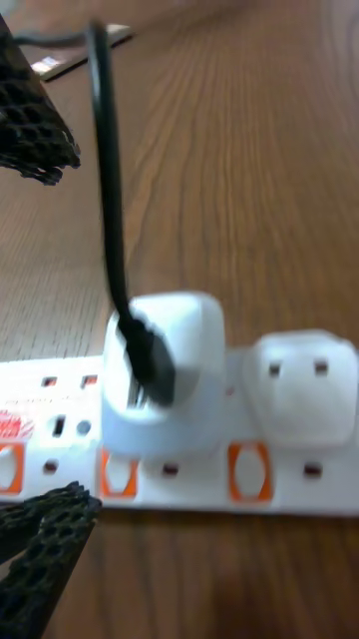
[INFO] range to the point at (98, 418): 14.7 centimeters
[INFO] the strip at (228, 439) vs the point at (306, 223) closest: the strip at (228, 439)
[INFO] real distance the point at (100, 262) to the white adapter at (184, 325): 13.8 centimeters
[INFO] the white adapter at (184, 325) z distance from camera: 12.5 centimeters
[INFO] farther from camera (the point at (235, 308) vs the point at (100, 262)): the point at (100, 262)
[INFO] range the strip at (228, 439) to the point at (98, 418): 6.0 centimeters
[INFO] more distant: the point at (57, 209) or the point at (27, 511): the point at (57, 209)
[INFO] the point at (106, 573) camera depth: 13.6 centimeters
